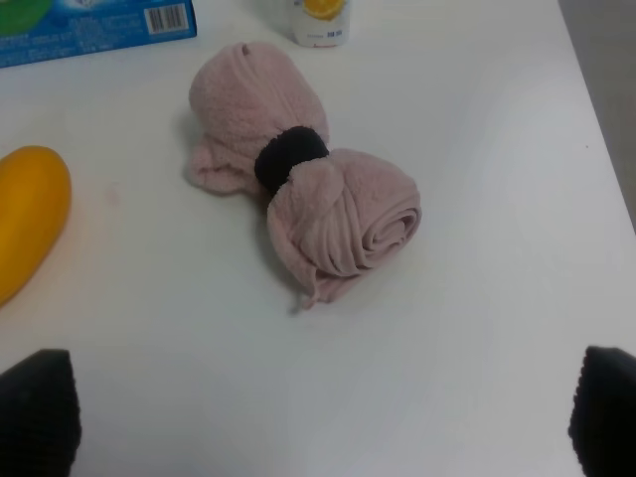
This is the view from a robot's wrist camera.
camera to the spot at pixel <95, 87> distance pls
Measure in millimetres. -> 518mm.
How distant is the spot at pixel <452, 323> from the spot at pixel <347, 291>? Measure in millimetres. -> 73mm.
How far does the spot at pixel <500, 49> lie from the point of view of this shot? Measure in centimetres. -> 57.0cm.
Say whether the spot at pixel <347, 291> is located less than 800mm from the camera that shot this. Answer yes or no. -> Yes.
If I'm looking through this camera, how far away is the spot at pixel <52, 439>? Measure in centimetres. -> 10.5cm.
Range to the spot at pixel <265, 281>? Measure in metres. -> 0.418m.
